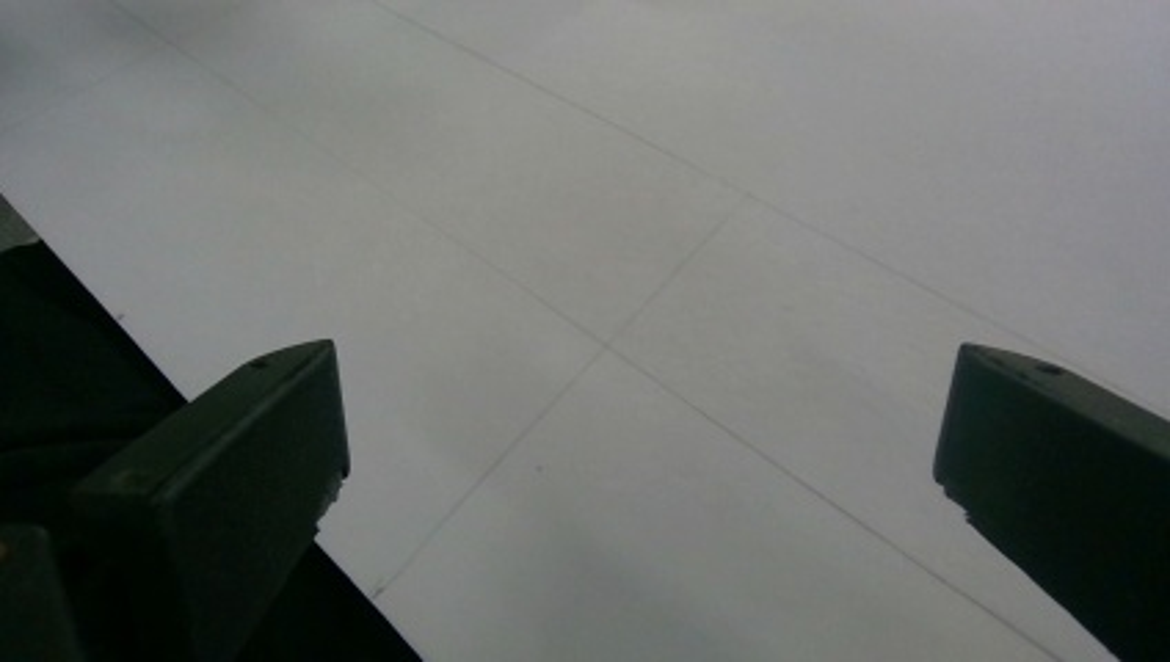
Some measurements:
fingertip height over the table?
8.4 centimeters

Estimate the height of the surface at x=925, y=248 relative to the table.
0.0 centimeters

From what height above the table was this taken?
18.5 centimeters

